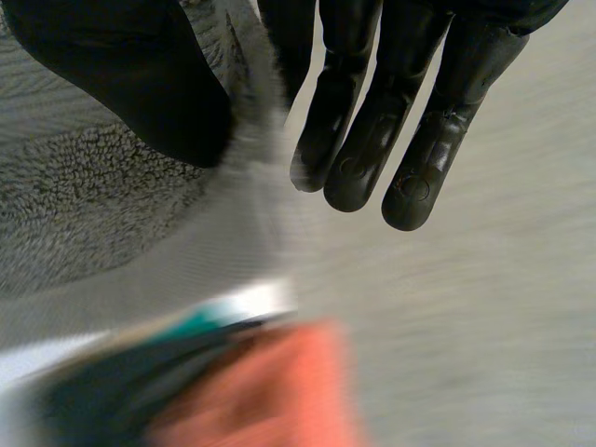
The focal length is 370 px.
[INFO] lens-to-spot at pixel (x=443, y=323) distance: 53.8 centimetres
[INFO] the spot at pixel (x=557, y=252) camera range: 51.5 centimetres
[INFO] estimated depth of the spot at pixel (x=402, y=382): 53.3 centimetres
